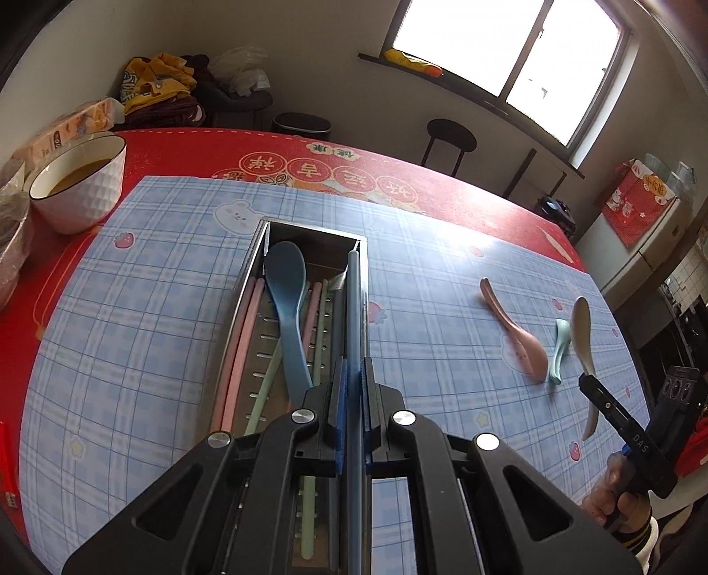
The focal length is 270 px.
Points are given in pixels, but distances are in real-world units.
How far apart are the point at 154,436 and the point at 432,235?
14.84 inches

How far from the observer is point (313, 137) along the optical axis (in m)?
0.873

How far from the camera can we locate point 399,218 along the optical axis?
35.9 cm

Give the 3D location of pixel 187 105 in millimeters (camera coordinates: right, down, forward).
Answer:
(-428, -491, 486)

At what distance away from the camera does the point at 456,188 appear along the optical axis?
1.664 ft

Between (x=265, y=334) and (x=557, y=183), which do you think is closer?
(x=265, y=334)

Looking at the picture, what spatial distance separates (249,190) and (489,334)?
1.093 feet

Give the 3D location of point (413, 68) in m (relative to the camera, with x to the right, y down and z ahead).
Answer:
(0.254, -0.936, 0.819)

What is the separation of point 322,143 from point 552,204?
1292mm

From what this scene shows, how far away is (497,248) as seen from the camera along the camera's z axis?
40.1cm

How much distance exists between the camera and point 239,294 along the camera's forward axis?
171 millimetres

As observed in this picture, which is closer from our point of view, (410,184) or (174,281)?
(174,281)

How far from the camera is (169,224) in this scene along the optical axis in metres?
0.240

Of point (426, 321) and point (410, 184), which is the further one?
point (410, 184)

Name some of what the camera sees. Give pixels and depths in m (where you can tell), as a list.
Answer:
- metal tray (252, 274): 0.198 m
- blue spoon (285, 283): 0.219 m
- blue chopstick (354, 309)

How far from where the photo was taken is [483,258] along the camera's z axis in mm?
367

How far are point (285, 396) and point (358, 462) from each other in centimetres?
9.0

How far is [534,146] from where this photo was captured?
3.590 ft
